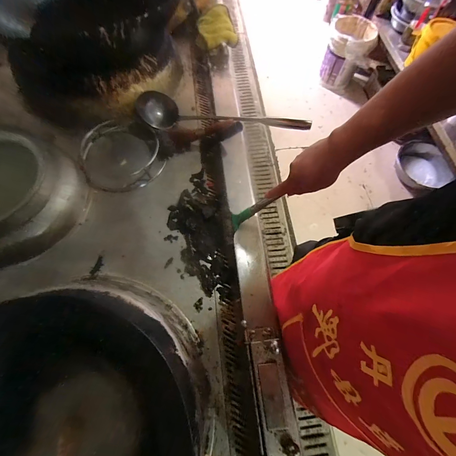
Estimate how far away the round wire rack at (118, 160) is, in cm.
71.5
